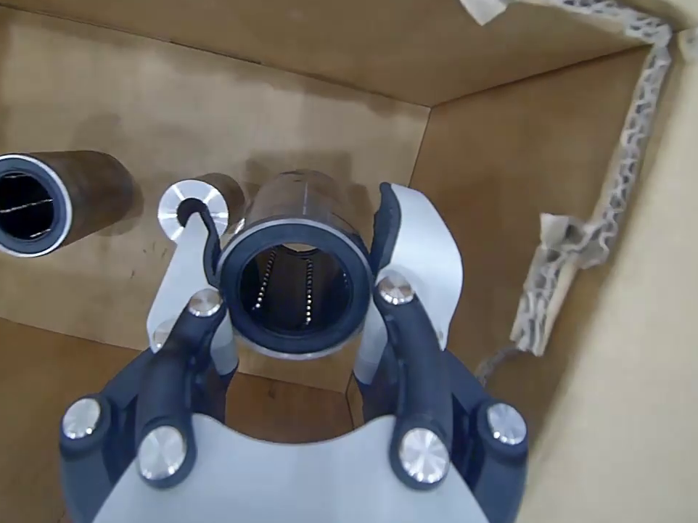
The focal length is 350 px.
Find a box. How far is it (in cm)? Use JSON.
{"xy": [179, 20], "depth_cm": 16.3}
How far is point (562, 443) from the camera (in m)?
0.097
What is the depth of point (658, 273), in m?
0.086
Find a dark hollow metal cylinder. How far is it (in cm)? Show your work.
Position in the image: (31, 204)
Edges: (49, 151), (54, 250)
Size in pixels = √((54 - 49)² + (250 - 151)²) = 99 px
True size ≈ 4.9 cm
Depth = focal length · true size / size in pixels = 350 · 4.9 / 99 = 17.3 cm
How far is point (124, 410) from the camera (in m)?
0.074
